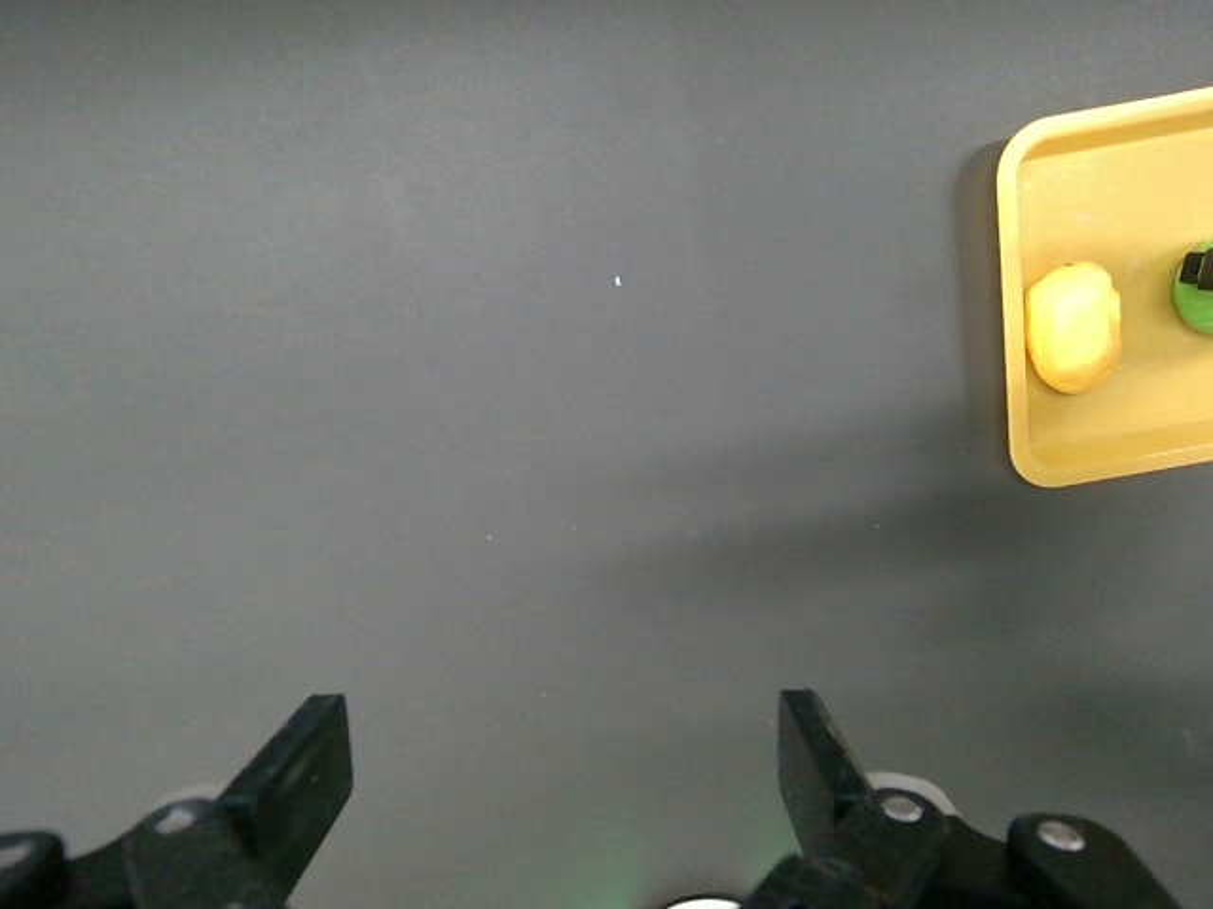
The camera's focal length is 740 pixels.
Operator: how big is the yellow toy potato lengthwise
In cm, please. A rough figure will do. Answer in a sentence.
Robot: Judging from the image, the yellow toy potato is about 9 cm long.
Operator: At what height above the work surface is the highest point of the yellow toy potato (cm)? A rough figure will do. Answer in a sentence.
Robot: The top of the yellow toy potato is 5 cm above the work surface.
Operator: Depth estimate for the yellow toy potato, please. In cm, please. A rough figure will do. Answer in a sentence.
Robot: The yellow toy potato sits 50 cm from the camera.
